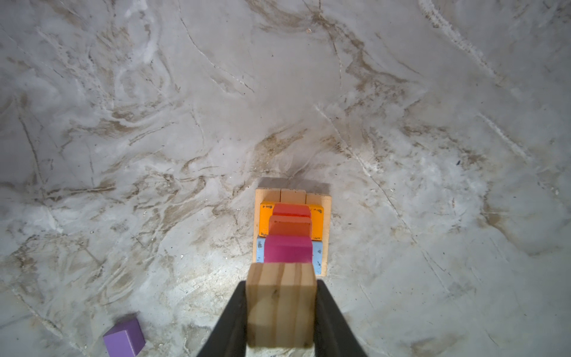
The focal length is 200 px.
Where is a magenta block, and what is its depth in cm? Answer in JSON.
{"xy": [284, 248], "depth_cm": 12.1}
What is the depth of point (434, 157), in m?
0.201
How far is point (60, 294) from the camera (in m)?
0.227
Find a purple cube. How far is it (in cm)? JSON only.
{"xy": [123, 339], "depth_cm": 21.0}
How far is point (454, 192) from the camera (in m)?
0.202
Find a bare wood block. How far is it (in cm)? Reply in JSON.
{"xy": [292, 196], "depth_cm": 19.4}
